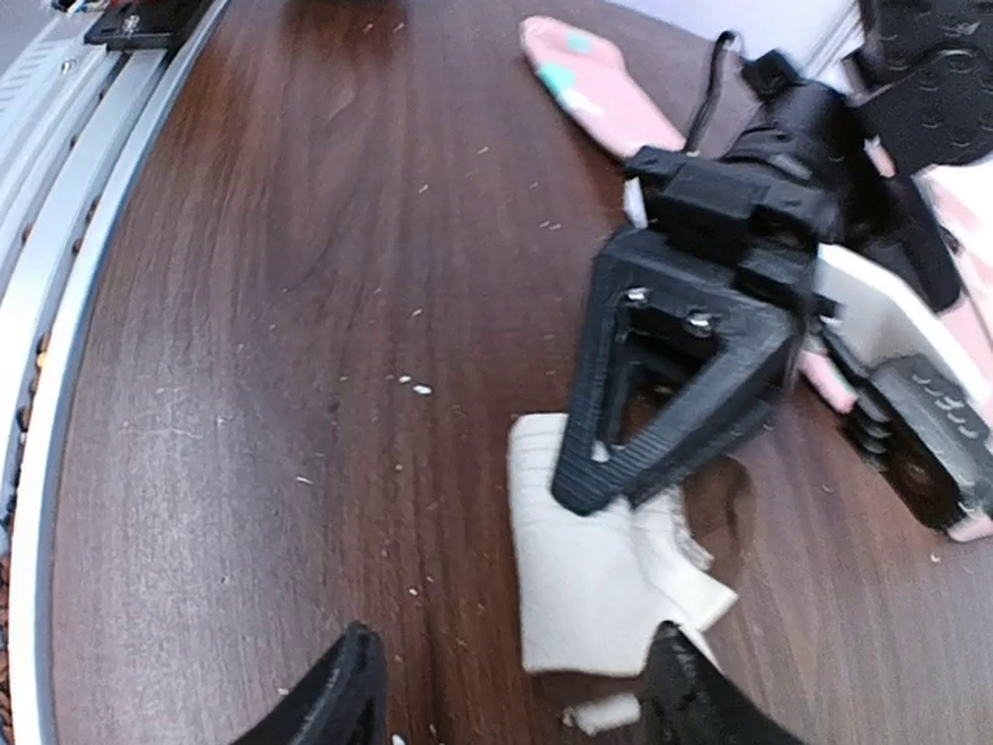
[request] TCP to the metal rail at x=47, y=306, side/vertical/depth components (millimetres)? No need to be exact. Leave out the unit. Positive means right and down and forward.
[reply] -172, -51, 77
